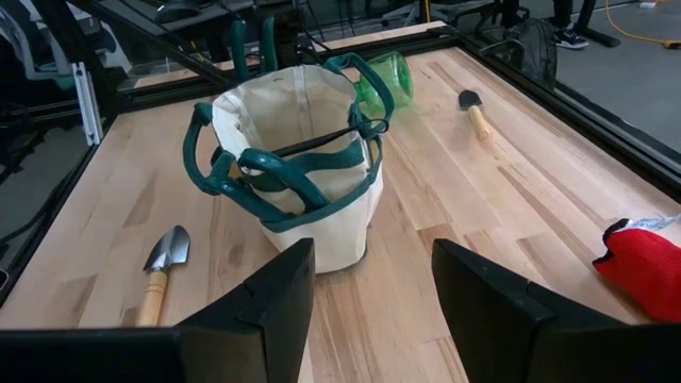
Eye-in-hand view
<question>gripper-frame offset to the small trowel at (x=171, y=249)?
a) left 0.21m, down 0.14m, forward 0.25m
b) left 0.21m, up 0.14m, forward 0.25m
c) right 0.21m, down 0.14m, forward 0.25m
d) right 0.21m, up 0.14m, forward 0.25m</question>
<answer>a</answer>
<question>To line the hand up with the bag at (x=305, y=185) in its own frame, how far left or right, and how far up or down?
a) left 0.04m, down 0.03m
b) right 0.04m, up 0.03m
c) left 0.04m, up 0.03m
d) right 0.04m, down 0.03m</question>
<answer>a</answer>
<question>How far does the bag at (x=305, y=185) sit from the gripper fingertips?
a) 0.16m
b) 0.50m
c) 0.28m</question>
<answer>a</answer>
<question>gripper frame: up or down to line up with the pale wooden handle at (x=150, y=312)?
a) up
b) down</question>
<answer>b</answer>
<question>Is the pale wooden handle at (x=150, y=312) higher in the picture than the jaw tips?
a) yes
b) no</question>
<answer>b</answer>
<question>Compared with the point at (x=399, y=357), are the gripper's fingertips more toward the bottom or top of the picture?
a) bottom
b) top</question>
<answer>b</answer>
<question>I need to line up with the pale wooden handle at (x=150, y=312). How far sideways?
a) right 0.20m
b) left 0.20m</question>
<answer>b</answer>
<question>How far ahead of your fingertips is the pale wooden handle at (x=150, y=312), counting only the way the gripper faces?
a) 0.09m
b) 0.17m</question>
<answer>b</answer>
